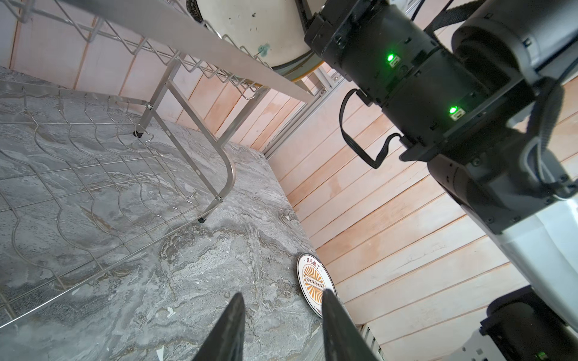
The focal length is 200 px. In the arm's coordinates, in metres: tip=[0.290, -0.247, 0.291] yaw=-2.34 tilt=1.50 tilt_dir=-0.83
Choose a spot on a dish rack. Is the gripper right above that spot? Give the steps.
Dish rack: pixel (99, 194)
Spot straight below the gripper: below the image
Offset right in the image ≈ -0.155 m
Offset up in the image ≈ 0.210 m
Image right, in the arm's axes = (cos(yaw), sin(yaw)) = (cos(-2.34), sin(-2.34)) = (-0.696, -0.718)
Image up, in the arm's axes = (-sin(yaw), cos(yaw)) = (0.718, -0.696)
Move = offset right · image right + offset up · image up = -0.155 · (-0.696, -0.718) + 0.210 · (0.718, -0.696) = (0.259, -0.035) m
Goal = tip + move = (0.290, -0.247) + (0.259, -0.035) = (0.549, -0.282) m
Length of the move = √(0.259² + (-0.035)²) = 0.261 m
Lined up (within 0.02 m)? 0.261 ≥ 0.02, so no
